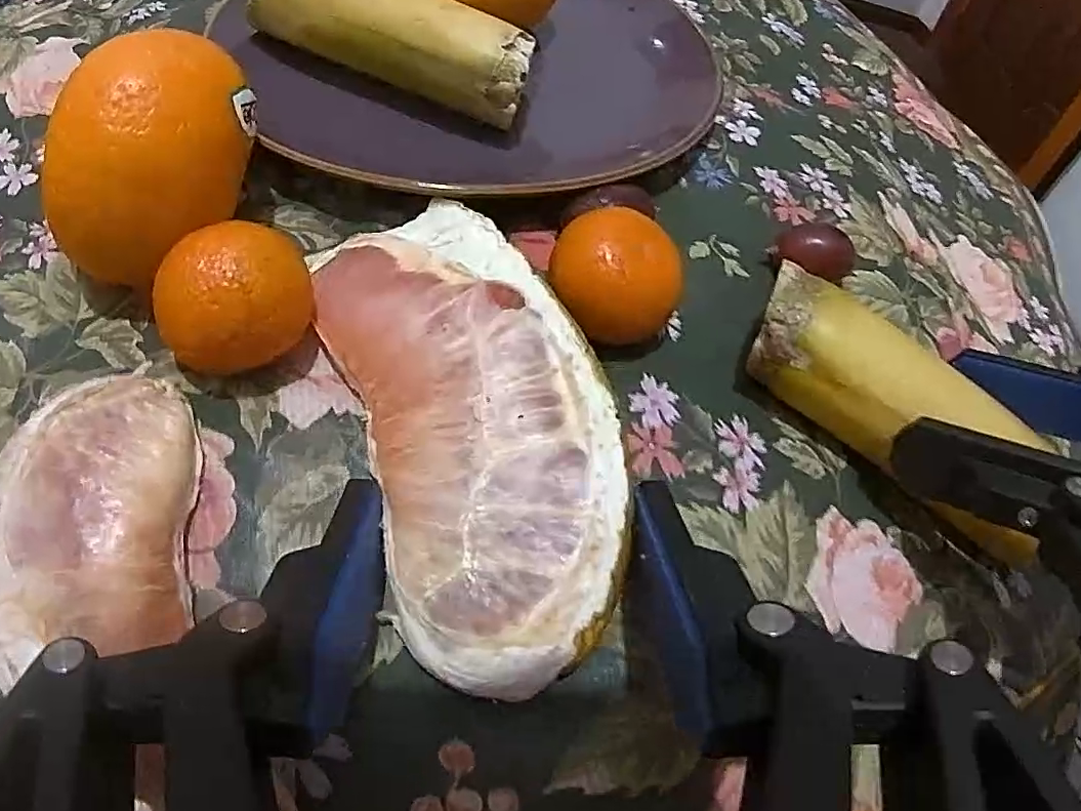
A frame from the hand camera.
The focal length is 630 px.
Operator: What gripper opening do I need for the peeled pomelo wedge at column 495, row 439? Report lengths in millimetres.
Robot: It measures about 49 millimetres.
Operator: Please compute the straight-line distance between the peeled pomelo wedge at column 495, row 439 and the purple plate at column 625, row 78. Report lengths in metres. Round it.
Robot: Somewhere around 0.17 metres.
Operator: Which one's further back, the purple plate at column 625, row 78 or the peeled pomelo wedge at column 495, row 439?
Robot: the purple plate
